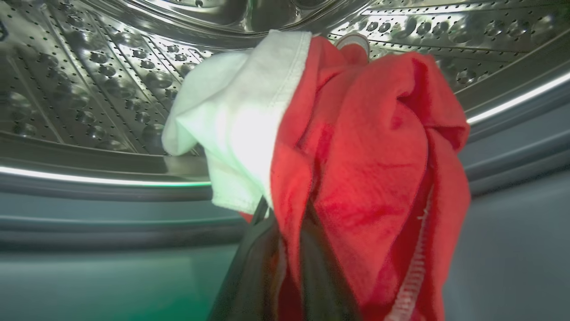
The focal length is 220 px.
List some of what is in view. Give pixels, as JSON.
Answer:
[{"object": "perforated steel drum", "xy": [89, 89]}, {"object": "white panel", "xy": [245, 119]}]

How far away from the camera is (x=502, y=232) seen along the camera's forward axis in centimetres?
20.4

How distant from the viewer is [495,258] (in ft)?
0.677

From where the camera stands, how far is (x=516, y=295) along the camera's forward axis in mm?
175

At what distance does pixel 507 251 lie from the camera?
0.652 ft

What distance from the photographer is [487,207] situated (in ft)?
0.712
